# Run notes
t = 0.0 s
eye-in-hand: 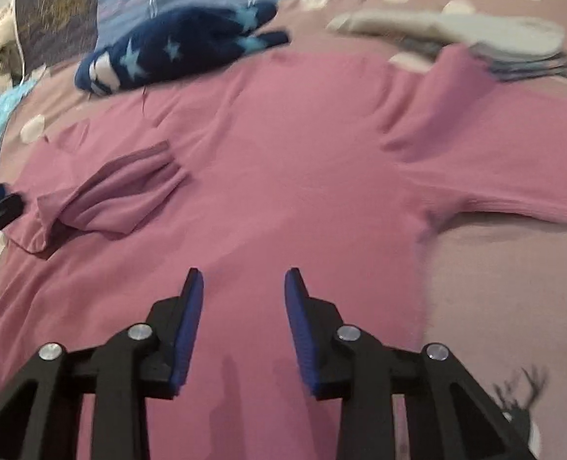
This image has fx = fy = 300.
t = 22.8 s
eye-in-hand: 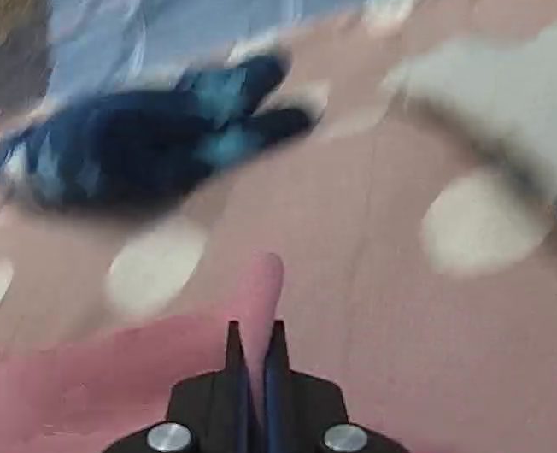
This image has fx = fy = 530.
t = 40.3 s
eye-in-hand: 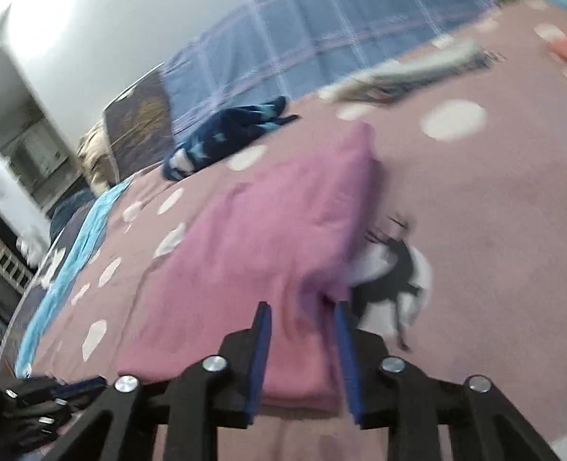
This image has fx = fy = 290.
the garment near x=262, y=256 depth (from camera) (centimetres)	22.0
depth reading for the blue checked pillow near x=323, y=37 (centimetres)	87.0
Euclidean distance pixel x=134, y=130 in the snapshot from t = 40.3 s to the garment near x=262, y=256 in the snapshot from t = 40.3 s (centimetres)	137.6
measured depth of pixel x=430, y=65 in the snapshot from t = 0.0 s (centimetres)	23.7
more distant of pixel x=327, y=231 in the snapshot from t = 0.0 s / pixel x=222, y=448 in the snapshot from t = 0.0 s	pixel x=327, y=231 in the snapshot from t = 0.0 s
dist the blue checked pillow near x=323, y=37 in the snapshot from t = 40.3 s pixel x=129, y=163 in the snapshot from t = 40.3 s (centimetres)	108.3
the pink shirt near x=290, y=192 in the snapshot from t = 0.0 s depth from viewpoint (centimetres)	20.4
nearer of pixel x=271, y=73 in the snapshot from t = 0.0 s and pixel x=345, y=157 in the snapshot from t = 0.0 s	pixel x=345, y=157 in the snapshot from t = 0.0 s
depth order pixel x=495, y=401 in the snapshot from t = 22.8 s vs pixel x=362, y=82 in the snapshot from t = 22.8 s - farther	pixel x=362, y=82 in the snapshot from t = 22.8 s
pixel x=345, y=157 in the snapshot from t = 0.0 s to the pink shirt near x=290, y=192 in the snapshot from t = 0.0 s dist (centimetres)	4.6
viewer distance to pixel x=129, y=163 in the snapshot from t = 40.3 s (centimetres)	131.3
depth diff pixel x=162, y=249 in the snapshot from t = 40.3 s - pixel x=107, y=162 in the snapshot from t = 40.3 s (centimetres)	-95.8
